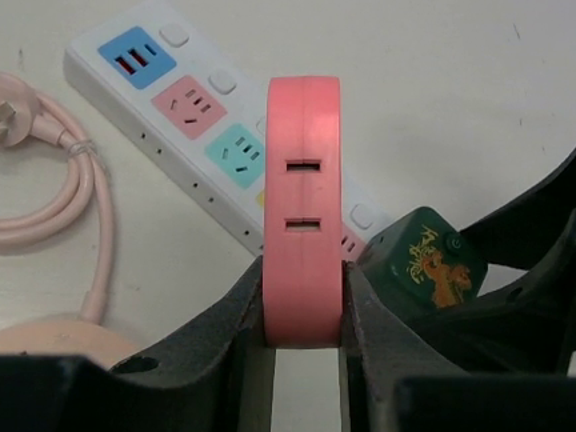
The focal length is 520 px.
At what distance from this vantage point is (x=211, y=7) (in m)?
0.40

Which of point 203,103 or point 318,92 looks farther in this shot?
point 203,103

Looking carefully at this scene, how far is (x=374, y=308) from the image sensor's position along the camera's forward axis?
0.339ft

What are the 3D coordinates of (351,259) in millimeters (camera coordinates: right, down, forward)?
(40, 27, 327)

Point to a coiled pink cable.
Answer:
[3, 174]

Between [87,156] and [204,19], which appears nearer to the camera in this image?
[87,156]

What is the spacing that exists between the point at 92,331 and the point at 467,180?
323 mm

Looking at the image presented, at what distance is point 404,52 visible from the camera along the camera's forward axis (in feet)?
1.55

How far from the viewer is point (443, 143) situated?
44.8 centimetres

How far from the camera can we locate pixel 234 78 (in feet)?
1.12

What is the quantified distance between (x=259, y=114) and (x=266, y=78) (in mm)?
65

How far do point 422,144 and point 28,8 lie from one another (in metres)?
0.30

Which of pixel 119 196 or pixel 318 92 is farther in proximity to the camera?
pixel 119 196

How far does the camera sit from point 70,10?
1.132 feet

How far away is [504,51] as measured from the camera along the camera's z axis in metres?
0.55

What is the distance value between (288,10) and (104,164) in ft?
0.69

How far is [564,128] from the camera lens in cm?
54.1

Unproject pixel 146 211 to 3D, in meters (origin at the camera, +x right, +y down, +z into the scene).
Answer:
(-0.083, -0.003, 0.316)

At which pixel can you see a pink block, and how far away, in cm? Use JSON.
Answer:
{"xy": [306, 194], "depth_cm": 11.0}
